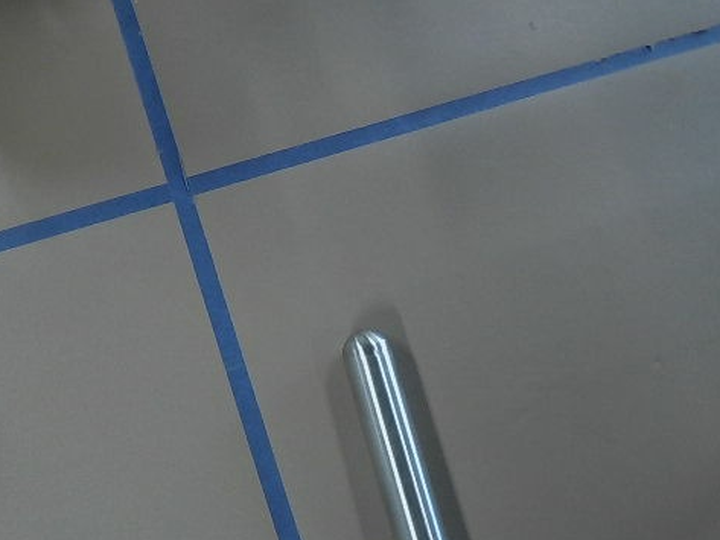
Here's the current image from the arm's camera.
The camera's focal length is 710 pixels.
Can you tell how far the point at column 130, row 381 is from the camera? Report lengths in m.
0.339 m.
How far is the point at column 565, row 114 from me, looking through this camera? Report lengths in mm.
381 mm.
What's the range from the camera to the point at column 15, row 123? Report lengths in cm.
35.0 cm.
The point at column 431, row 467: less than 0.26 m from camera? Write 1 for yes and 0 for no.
0
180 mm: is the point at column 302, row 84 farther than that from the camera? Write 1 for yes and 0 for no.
1
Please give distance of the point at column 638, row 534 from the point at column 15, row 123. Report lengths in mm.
372 mm.
